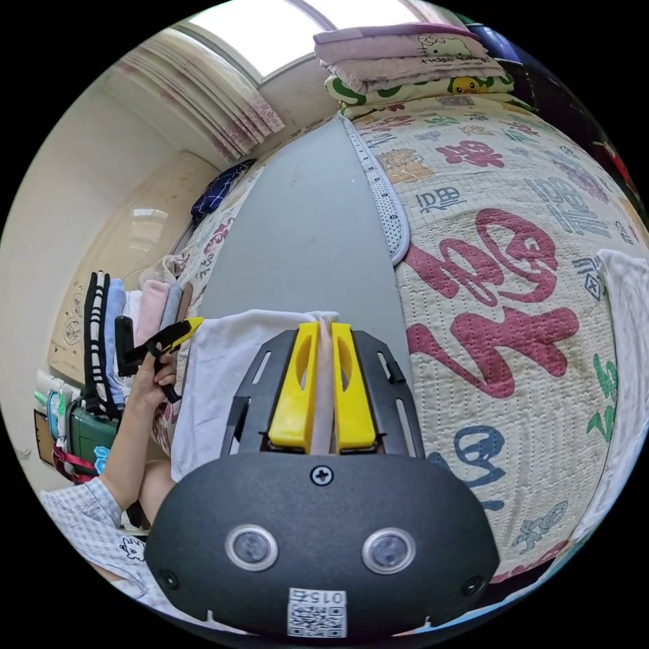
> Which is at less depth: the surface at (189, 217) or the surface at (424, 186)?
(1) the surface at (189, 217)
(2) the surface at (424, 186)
(2)
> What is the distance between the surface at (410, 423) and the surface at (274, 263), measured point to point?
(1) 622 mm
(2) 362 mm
(2)
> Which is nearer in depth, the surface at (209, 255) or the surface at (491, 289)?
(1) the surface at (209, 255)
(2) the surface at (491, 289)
(2)
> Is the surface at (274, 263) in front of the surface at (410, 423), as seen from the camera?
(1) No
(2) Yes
(1)
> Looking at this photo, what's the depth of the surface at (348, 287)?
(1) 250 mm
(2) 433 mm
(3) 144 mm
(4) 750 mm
(1)
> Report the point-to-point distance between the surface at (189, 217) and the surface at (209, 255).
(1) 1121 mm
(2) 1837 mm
(1)
